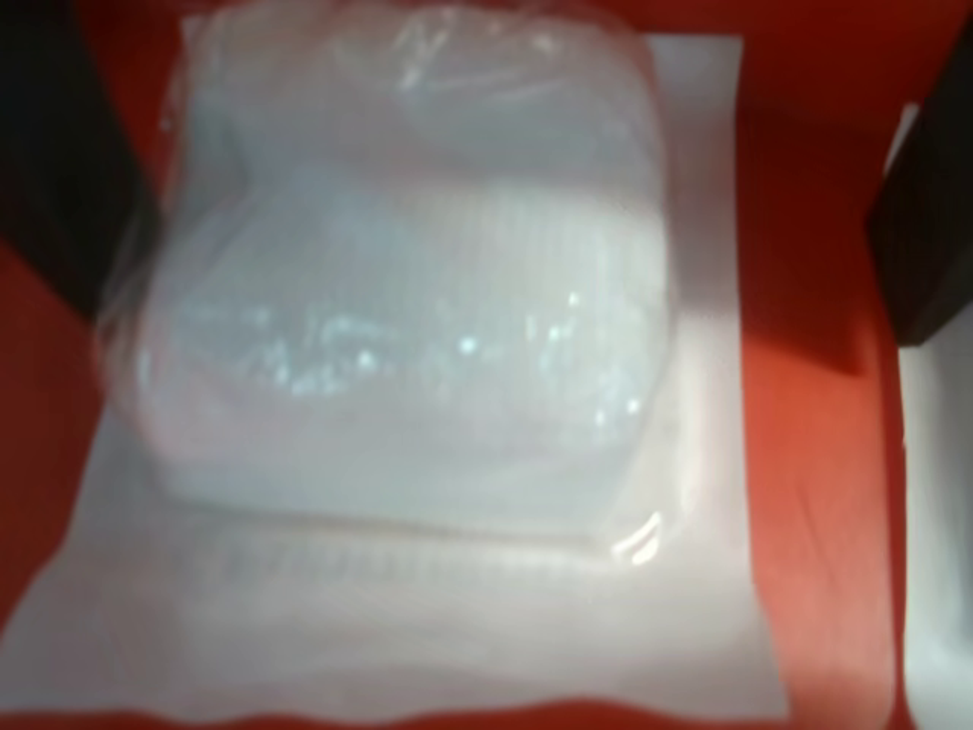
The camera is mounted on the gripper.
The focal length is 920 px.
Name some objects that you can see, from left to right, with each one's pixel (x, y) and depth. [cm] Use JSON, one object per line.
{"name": "white paper sheet", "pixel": [149, 601], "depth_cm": 9.2}
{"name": "clear plastic wrapped package", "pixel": [421, 371], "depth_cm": 7.8}

